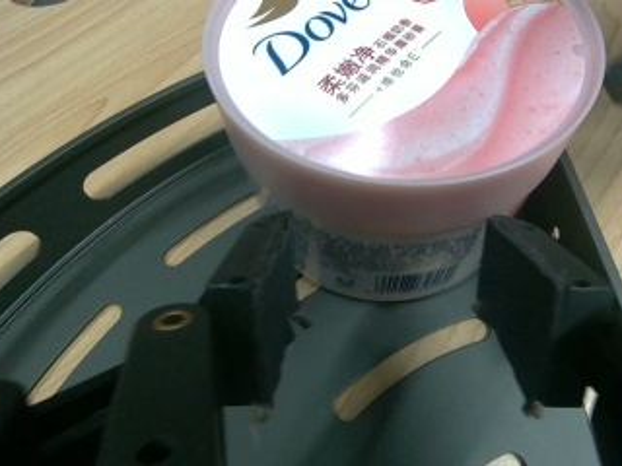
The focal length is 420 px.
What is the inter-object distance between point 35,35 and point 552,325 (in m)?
0.271

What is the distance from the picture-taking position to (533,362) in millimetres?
74

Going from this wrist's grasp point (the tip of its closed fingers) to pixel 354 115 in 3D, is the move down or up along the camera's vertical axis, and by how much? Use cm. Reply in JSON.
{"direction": "up", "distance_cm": 2.7}

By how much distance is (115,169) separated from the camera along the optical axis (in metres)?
0.163

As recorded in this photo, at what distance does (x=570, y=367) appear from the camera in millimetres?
69

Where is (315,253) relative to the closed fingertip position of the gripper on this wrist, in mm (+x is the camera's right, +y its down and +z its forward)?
(-19, 4, 6)

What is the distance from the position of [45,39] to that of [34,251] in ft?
0.452

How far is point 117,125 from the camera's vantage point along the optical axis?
141mm

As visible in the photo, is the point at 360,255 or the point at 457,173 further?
the point at 360,255

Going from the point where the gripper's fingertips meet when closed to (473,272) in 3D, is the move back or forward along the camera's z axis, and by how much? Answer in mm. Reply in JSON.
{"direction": "forward", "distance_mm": 34}

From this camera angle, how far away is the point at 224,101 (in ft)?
0.314

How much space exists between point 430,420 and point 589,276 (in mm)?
77

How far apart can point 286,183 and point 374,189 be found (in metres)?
0.021

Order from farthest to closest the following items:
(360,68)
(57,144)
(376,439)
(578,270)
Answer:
(57,144)
(376,439)
(360,68)
(578,270)

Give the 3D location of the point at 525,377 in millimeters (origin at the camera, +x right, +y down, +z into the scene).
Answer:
(41, 28, 77)

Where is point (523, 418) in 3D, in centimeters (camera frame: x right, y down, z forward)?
(6.4, 5.6, 12.1)

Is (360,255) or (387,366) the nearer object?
(360,255)

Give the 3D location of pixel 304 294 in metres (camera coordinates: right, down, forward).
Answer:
(-0.002, 0.021, 0.147)

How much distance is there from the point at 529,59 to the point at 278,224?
0.229ft

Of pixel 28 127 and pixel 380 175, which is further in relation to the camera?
pixel 28 127

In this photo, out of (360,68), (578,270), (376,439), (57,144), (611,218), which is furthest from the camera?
(57,144)

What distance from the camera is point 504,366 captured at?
5.06 inches

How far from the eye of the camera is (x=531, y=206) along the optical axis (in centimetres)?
13.1

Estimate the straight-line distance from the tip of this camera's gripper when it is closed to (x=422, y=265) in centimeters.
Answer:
1.4

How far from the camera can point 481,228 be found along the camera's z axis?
0.296 feet

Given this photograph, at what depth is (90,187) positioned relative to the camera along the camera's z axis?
158mm

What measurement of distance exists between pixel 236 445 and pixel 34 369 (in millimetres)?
72
